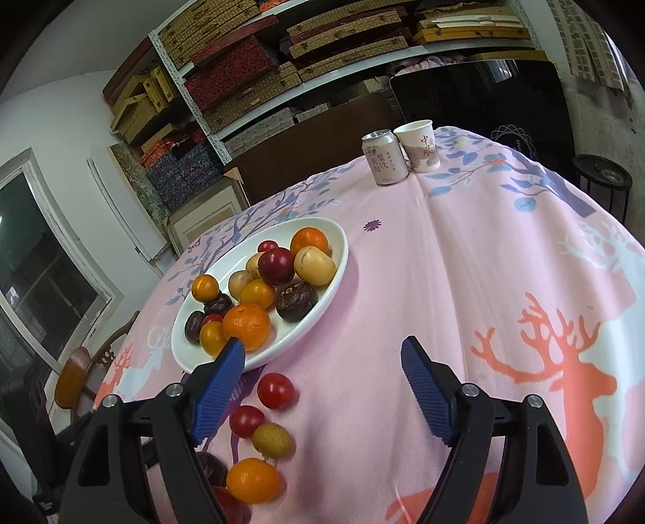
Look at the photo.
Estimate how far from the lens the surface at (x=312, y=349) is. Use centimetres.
Approx. 21.6 cm

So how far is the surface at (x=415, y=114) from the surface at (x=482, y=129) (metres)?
Approx. 0.332 m

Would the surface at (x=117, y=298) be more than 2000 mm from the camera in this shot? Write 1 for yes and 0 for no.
0

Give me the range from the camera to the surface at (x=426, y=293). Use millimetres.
Approx. 202 mm

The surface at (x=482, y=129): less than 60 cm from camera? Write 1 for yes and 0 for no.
0

